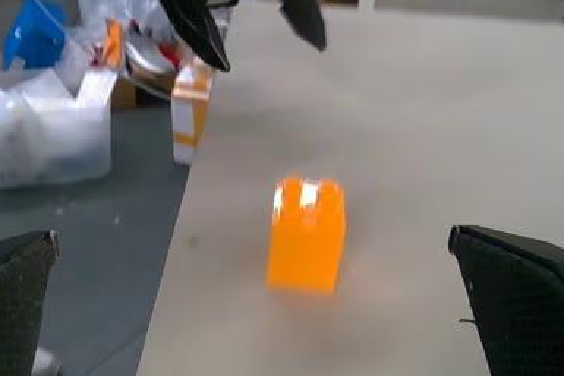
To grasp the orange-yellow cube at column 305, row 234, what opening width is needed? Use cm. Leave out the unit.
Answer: 3.1
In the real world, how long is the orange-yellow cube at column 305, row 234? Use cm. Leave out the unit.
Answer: 5.1
